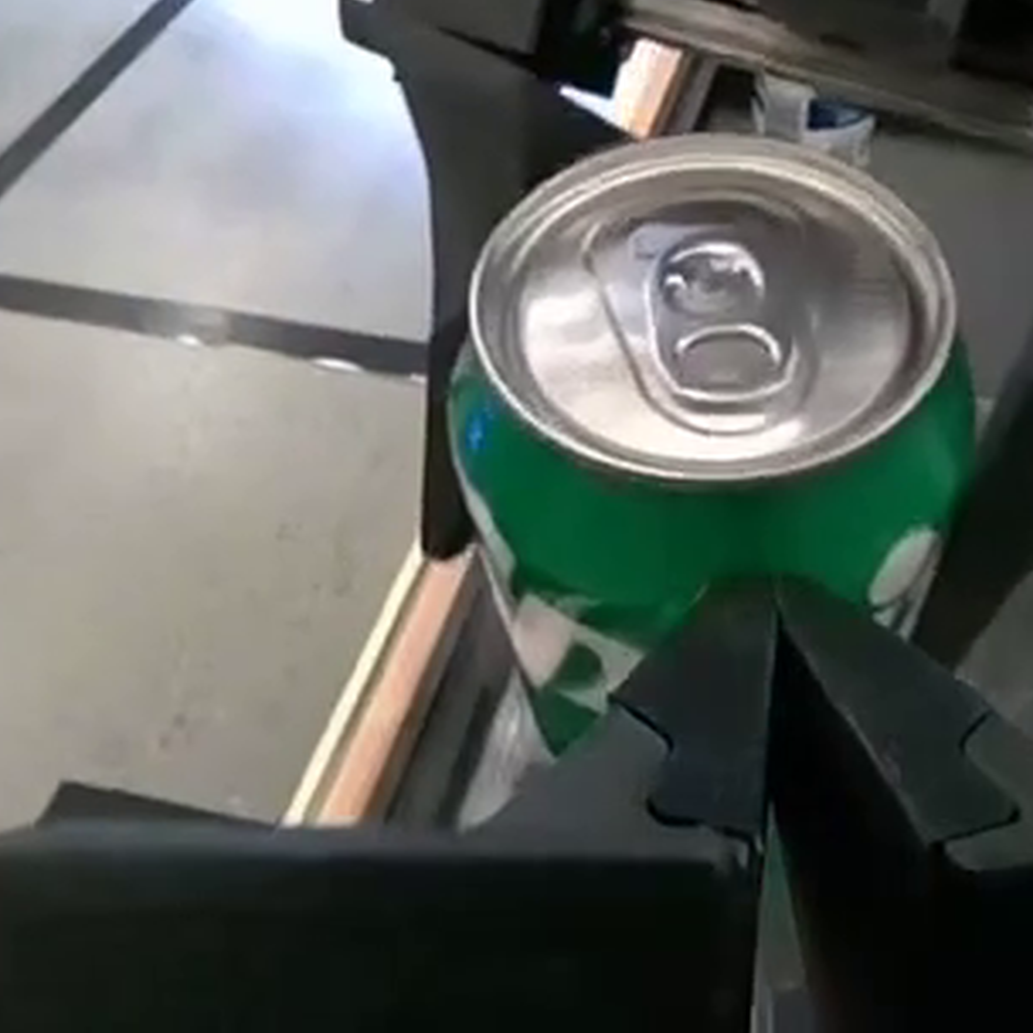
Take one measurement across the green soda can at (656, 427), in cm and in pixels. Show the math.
Real span ≈ 5.7 cm
Edge pixels: (463, 486), (957, 337)
Apparent span = sqrt((957 - 463)^2 + (486 - 337)^2) = 516 px
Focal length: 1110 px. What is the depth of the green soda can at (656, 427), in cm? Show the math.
Depth = focal length * real span / apparent span = 1110 * 5.7 / 516 = 12.3 cm
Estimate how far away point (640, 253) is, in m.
0.127
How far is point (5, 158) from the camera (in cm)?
187.2
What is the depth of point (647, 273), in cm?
12.5
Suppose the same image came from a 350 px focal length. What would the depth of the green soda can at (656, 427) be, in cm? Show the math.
Depth = focal length * real span / apparent span = 350 * 5.7 / 516 = 3.9 cm
